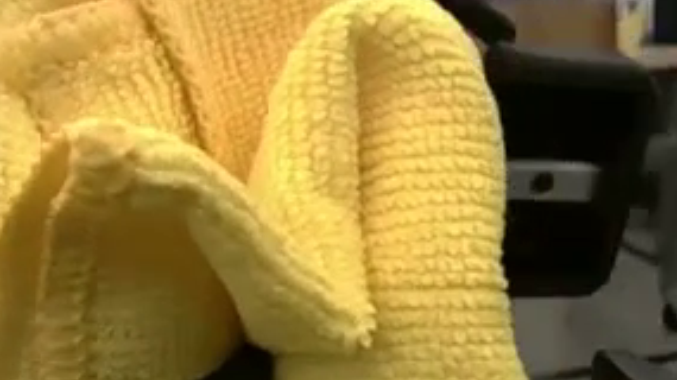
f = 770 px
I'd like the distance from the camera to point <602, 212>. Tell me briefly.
Seen from the camera, point <602, 212> lies at a depth of 7.8 in.
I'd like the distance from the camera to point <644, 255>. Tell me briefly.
Seen from the camera, point <644, 255> lies at a depth of 140.9 in.
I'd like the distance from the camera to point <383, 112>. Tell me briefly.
Seen from the camera, point <383, 112> lies at a depth of 3.9 in.
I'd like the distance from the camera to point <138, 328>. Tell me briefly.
Seen from the camera, point <138, 328> lies at a depth of 3.9 in.
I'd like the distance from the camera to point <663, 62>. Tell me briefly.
Seen from the camera, point <663, 62> lies at a depth of 107.6 in.
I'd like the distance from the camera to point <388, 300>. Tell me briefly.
Seen from the camera, point <388, 300> lies at a depth of 3.7 in.
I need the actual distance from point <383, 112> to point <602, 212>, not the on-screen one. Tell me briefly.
The Euclidean distance from point <383, 112> to point <602, 212> measures 4.7 in.
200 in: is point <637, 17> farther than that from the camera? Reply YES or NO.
NO.
